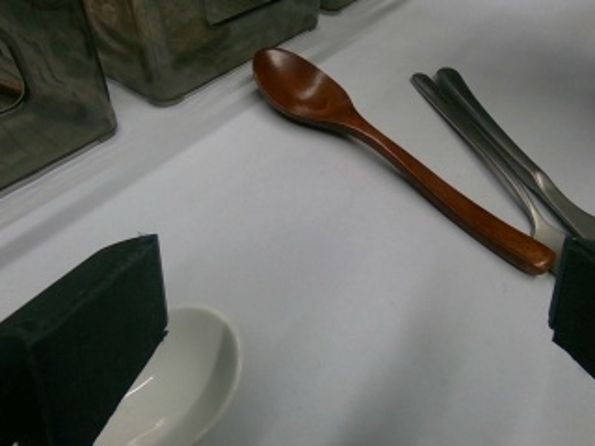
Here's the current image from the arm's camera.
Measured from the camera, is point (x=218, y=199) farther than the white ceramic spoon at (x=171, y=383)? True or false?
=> True.
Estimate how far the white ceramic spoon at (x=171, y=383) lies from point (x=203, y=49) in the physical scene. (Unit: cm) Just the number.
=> 16.8
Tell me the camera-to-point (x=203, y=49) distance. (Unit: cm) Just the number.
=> 21.6
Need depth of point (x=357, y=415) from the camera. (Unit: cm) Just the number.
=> 12.2
